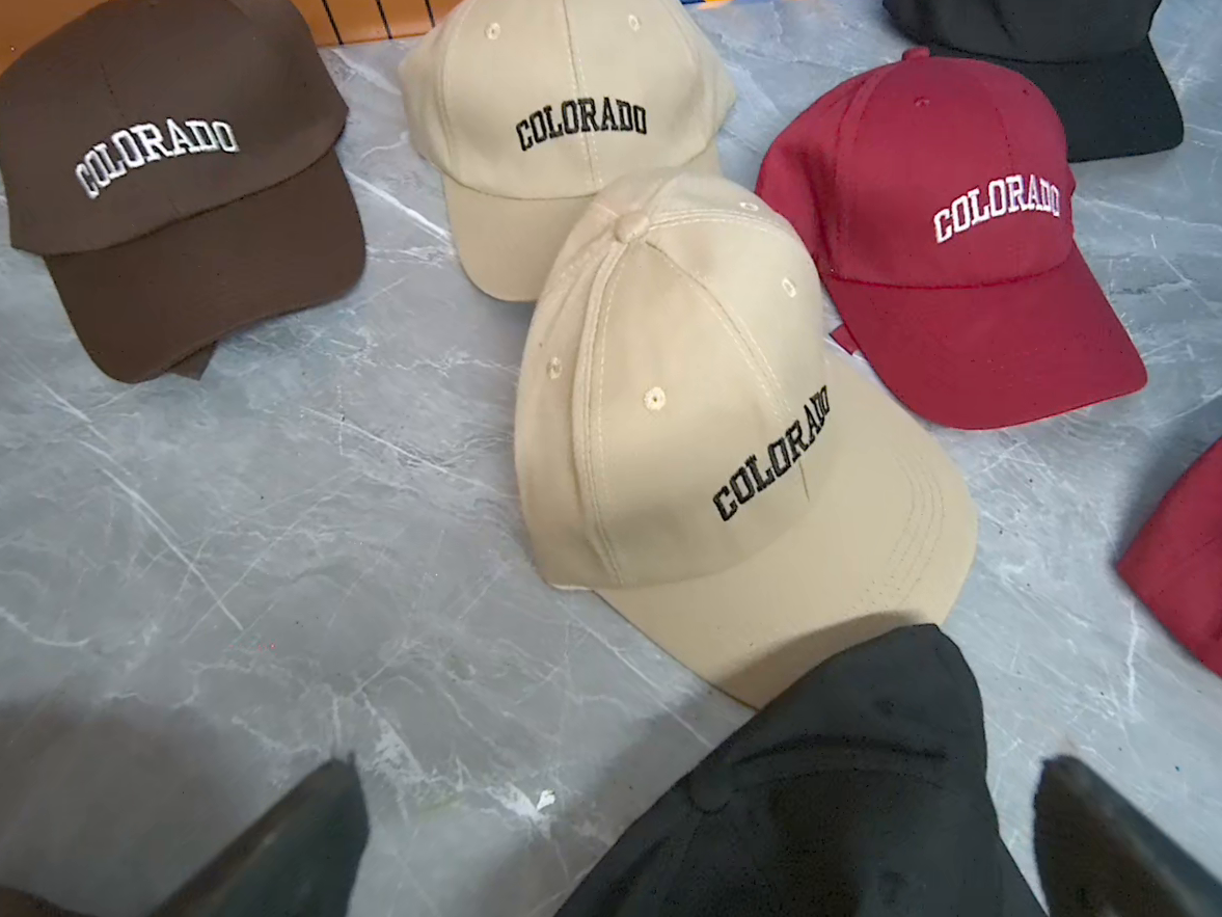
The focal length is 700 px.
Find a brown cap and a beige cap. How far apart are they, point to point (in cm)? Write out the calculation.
Brown cap: pixel (168, 117), depth ≈ 36.6 cm
Beige cap: pixel (563, 87), depth ≈ 39.8 cm
Gap in the image plane ≈ 20.2 cm
Depth gap = 39.8 - 36.6 = 3.2 cm
Total distance = √(gap in the image plane² + depth gap²) = √(20.2² + 3.2²) = 20.5 cm
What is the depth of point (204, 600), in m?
0.321
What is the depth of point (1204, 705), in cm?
32.0
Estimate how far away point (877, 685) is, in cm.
27.1
